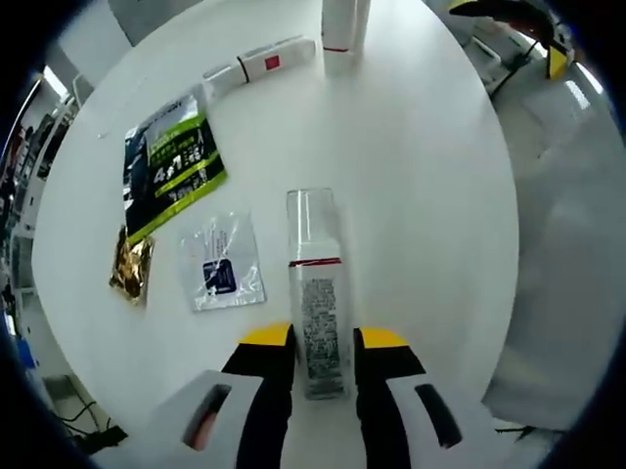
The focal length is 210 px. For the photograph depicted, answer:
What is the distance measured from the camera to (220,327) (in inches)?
4.80

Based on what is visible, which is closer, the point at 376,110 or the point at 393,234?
the point at 393,234

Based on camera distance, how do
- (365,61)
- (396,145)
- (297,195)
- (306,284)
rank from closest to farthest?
(306,284) → (297,195) → (396,145) → (365,61)

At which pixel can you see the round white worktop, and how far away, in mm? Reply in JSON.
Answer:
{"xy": [430, 176], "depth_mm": 143}

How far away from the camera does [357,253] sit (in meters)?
0.132

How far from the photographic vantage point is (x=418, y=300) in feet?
0.410

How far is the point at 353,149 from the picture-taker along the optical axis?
0.147 metres

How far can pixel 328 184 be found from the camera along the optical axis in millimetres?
141

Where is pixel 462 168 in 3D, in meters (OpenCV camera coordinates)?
(0.130, -0.058, 0.145)

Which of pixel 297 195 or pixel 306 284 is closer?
pixel 306 284

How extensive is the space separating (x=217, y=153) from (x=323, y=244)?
0.386ft

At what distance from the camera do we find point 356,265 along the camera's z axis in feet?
0.428

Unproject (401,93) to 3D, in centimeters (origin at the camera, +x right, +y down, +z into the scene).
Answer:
(8.6, -14.4, 16.3)

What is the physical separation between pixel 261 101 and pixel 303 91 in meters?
0.041

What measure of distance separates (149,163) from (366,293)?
0.228 meters

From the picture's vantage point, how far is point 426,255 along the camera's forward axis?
0.429 feet

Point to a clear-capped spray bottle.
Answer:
[316,283]

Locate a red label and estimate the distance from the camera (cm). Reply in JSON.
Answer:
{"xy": [273, 62], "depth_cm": 15.5}

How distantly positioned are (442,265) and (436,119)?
14.0 centimetres

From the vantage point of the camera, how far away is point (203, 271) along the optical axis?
0.425ft
